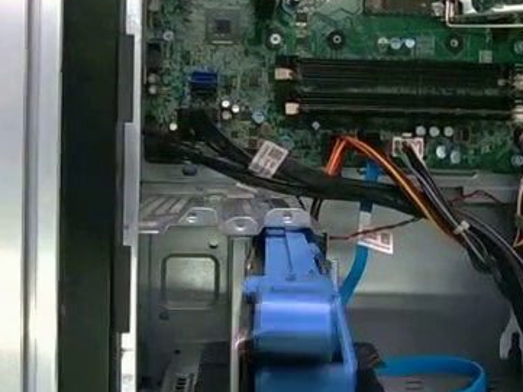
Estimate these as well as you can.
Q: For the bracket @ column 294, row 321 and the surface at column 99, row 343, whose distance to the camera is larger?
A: The surface at column 99, row 343 is the more distant one.
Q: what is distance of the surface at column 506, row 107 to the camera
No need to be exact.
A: 36 cm or so.
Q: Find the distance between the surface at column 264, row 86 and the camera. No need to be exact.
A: It's about 36 cm away.
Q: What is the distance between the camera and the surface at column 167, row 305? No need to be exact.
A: Close to 38 cm.
